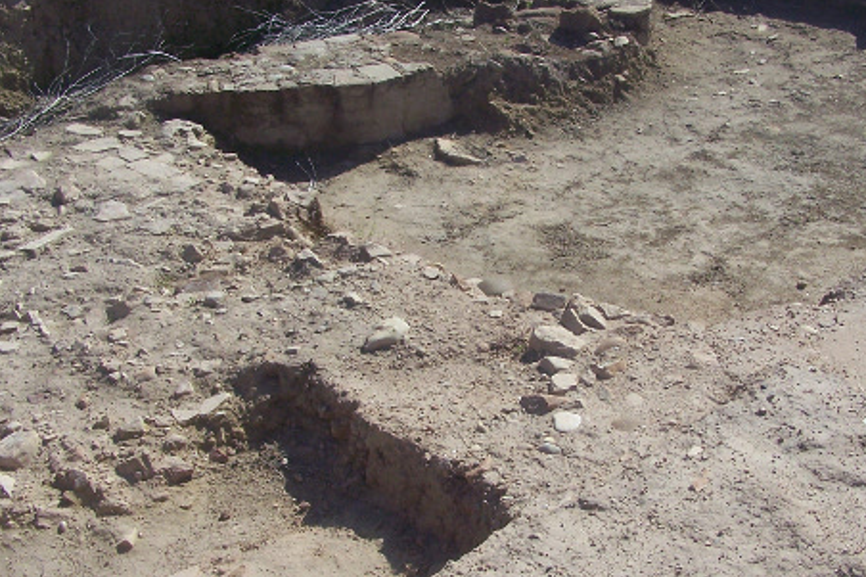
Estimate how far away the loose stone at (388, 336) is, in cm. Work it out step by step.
Edges: (362, 347), (410, 326)
True size ≈ 20.1 cm
Apparent size = √((410 − 362)² + (347 − 326)²) = 52 px
Focal length ≈ 1110 px
Depth = focal length × true size ÷ apparent size = 1110 × 20.1 ÷ 52 = 429.1 cm
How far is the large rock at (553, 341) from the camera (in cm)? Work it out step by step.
Edges: (528, 339), (585, 344)
True size ≈ 21.7 cm
Apparent size = √((585 − 528)² + (344 − 339)²) = 57 px
Depth = focal length × true size ÷ apparent size = 1110 × 21.7 ÷ 57 = 422.6 cm
